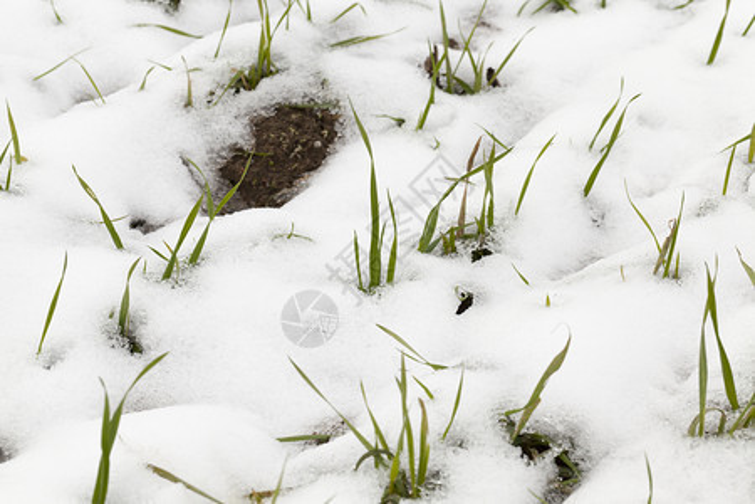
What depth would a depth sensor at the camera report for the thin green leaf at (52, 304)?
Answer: Around 47.9 cm.
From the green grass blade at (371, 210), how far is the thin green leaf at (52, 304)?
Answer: Around 17.6 cm.
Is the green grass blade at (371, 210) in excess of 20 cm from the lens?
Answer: Yes.
